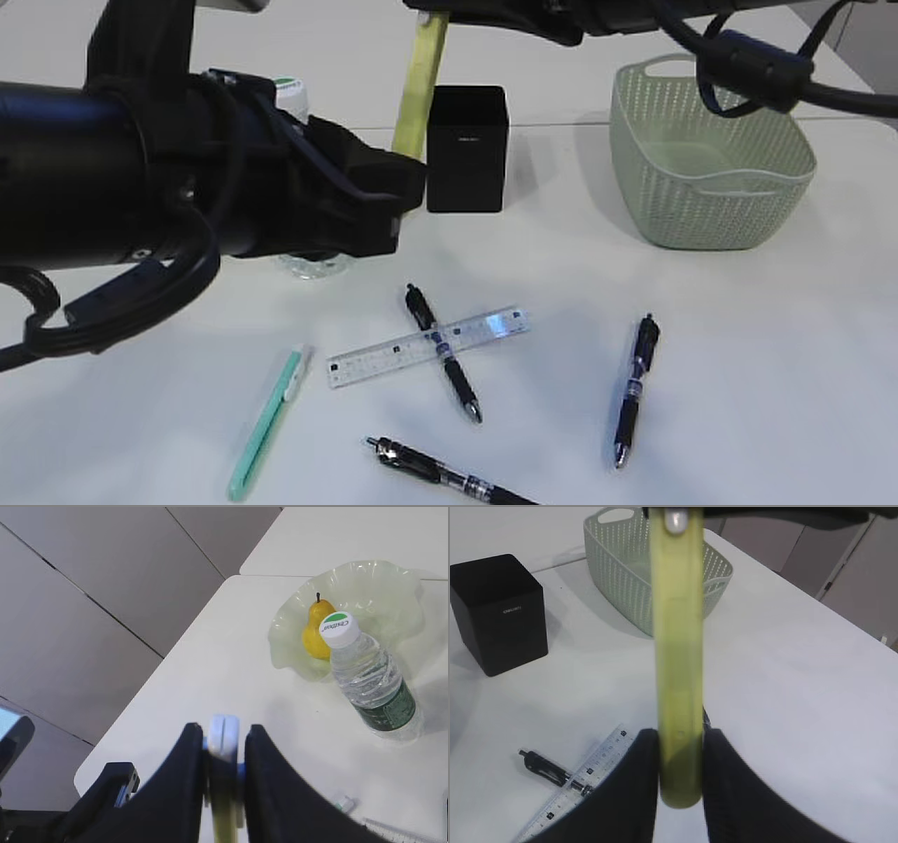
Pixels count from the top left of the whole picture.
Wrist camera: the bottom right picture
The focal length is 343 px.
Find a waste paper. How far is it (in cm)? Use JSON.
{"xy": [677, 647], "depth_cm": 9.9}
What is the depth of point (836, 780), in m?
0.400
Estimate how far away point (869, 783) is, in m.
0.407
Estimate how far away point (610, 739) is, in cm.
35.6
